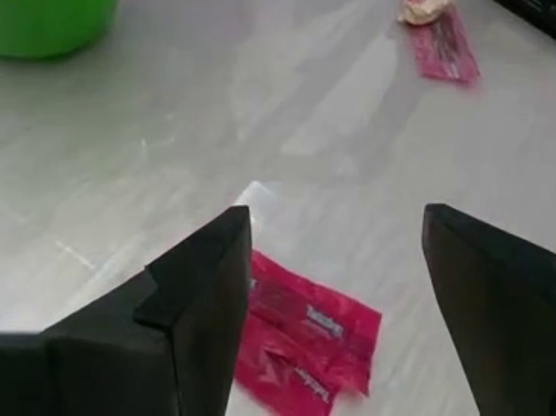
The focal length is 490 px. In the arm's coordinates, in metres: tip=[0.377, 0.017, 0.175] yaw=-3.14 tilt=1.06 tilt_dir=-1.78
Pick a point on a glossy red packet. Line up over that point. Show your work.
Glossy red packet: pixel (301, 334)
Spot straight below the gripper: (185, 397)
Offset right in the image: about 0.056 m
Offset up in the image: about 0.034 m
Image right, in the arm's axes = (cos(yaw), sin(yaw)) = (cos(-3.14), sin(-3.14)) = (-1.000, -0.002)
Image up, in the arm's axes = (-sin(yaw), cos(yaw)) = (0.002, -1.000)
Move = offset right * image right + offset up * image up = 0.056 * (-1.000, -0.002) + 0.034 * (0.002, -1.000) = (-0.056, -0.034) m
Target = tip + move = (0.377, 0.017) + (-0.056, -0.034) = (0.321, -0.017) m
Length of the move = sqrt((-0.056)^2 + (-0.034)^2) = 0.066 m
Lined up to begin with (within 0.02 m)? 0.066 >= 0.02, so no
